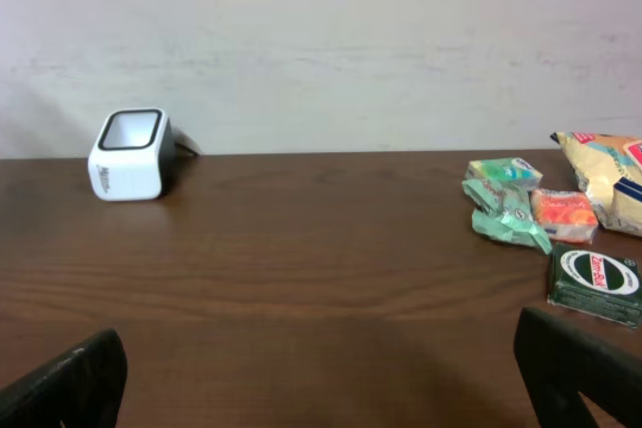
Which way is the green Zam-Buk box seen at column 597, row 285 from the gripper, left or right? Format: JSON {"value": "right"}
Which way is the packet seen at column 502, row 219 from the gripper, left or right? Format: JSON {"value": "right"}
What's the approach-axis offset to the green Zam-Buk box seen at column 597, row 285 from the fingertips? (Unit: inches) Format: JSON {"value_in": 7}
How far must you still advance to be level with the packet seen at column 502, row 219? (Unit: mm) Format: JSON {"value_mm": 273}
